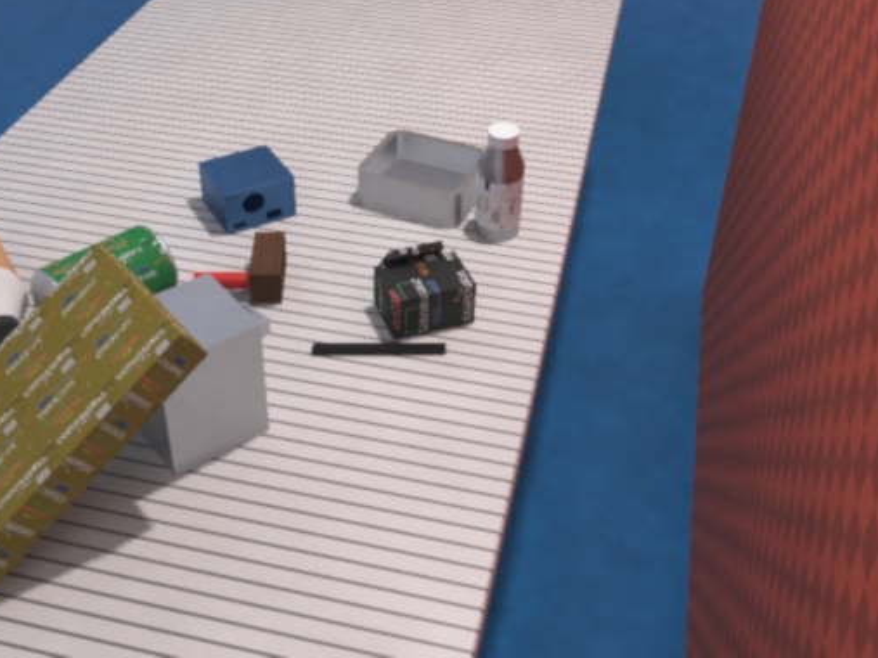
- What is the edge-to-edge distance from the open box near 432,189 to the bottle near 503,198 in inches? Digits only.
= 0.5
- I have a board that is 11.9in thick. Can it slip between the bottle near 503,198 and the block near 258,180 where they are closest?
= Nope
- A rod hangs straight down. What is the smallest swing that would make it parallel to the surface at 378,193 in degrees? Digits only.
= 0
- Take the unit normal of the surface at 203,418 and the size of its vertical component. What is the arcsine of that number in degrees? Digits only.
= 0
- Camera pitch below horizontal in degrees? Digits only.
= 40
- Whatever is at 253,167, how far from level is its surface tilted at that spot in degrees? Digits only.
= 0
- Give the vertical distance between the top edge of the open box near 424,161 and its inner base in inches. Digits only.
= 1.3
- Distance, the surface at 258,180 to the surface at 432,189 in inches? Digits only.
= 6.9
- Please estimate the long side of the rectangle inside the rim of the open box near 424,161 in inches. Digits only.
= 4.0
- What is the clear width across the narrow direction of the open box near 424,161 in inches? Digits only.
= 3.5
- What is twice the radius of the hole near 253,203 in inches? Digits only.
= 0.9
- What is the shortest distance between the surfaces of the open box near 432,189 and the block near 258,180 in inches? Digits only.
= 2.7
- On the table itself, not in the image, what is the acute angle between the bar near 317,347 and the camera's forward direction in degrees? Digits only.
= 86
